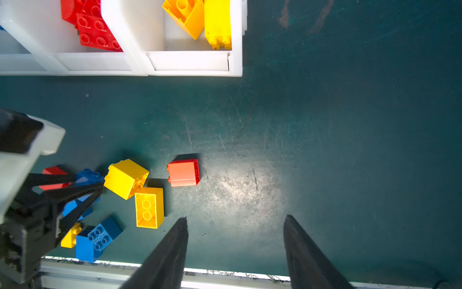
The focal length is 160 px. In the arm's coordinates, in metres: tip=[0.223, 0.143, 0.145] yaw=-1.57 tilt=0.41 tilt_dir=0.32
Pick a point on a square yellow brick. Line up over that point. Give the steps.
Square yellow brick: at (125, 178)
Spot straight below the gripper: (243, 165)
Gap right in the image: about -0.157 m
Gap up in the image: about -0.014 m
Image right, in the arm's axes = (cos(yaw), sin(yaw)) = (cos(-1.57), sin(-1.57)) = (0.001, -1.000)
Image up, in the arm's axes = (-sin(yaw), cos(yaw)) = (1.000, 0.001)
Move = gap right * image right + gap up * image up = -0.157 * (0.001, -1.000) + (-0.014) * (1.000, 0.001) = (-0.014, 0.157) m
New position = tip + move = (0.223, 0.143) + (-0.014, 0.157) = (0.209, 0.300) m
Distance to move = sqrt((-0.014)^2 + 0.157^2) = 0.158 m
Lined up before the move (within 0.02 m)? 0.158 >= 0.02, so no
